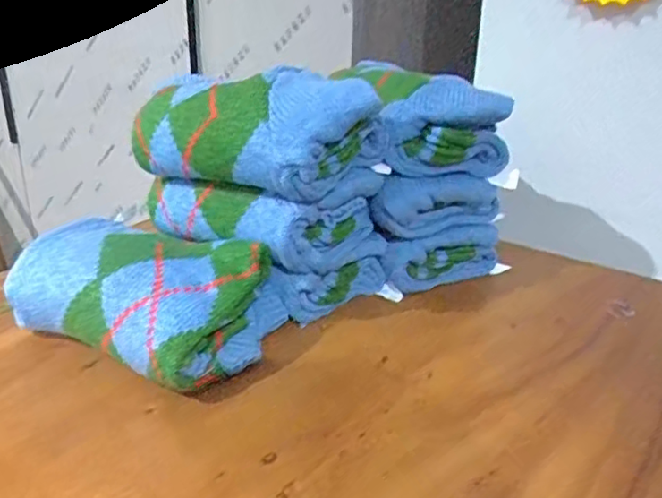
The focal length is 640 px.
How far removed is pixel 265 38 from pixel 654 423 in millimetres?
916

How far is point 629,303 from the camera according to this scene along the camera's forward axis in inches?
30.36

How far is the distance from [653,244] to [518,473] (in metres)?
0.574

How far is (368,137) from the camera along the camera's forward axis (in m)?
0.694

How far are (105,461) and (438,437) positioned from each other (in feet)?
0.906

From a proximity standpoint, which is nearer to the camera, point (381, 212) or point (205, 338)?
point (205, 338)

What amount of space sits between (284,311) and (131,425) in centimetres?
20.7

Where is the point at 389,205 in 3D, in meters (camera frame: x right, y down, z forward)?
(0.068, -0.050, 0.736)

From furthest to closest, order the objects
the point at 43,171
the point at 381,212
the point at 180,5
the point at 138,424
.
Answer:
the point at 43,171 > the point at 180,5 > the point at 381,212 > the point at 138,424

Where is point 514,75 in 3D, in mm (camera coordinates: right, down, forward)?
(352, -331, 1221)

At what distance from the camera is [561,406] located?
1.896ft

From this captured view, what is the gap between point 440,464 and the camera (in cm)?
52.1

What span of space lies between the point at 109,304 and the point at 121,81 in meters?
1.052

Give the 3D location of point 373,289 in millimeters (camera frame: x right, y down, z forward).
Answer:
(52, 50, 778)

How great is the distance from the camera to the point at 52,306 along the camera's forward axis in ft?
2.056

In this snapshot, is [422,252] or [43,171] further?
[43,171]

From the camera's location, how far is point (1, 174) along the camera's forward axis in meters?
2.002

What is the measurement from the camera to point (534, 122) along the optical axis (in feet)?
4.016

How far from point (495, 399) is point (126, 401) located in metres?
0.339

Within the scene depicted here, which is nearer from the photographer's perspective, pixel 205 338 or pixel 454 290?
pixel 205 338

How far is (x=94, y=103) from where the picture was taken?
157.8 cm

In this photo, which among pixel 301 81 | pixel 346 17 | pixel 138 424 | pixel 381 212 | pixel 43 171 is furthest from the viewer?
pixel 43 171

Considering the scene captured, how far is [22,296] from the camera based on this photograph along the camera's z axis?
64.6cm
